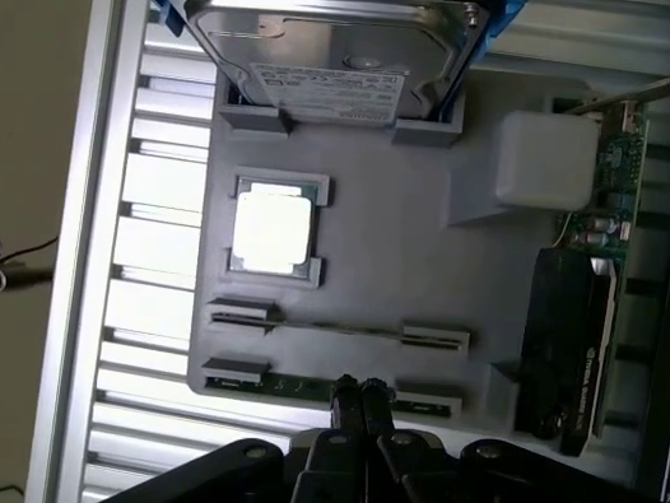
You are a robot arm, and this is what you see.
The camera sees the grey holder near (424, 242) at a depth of 29 centimetres.
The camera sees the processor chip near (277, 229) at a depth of 28 centimetres.
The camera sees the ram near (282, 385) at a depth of 28 centimetres.
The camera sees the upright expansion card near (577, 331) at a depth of 22 centimetres.
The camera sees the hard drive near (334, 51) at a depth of 18 centimetres.
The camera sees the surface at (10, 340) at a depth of 120 centimetres.
